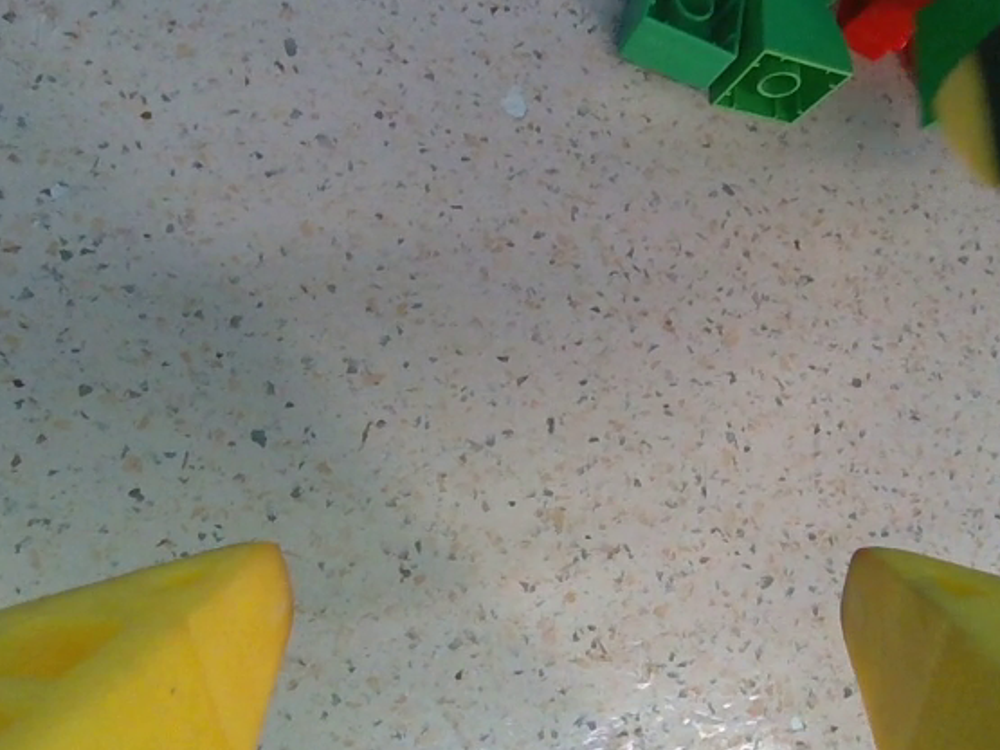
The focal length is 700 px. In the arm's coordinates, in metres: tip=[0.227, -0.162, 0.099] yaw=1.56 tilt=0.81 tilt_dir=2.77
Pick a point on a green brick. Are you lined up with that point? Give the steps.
Green brick: at (793, 58)
Spot straight below the gripper: (442, 553)
Offset right in the picture ≈ 0.089 m
Offset up in the picture ≈ 0.139 m
Picture right, in the arm's axes = (cos(yaw), sin(yaw)) = (cos(1.56), sin(1.56)) = (0.011, 1.000)
Picture up, in the arm's axes = (-sin(yaw), cos(yaw)) = (-1.000, 0.011)
Move = offset right * picture right + offset up * picture up = 0.089 * (0.011, 1.000) + 0.139 * (-1.000, 0.011) = (-0.138, 0.091) m
New position = tip + move = (0.227, -0.162) + (-0.138, 0.091) = (0.089, -0.071) m
Length of the move = sqrt((-0.138)^2 + 0.091^2) = 0.165 m
Lined up (within 0.02 m)? 0.165 >= 0.02, so no
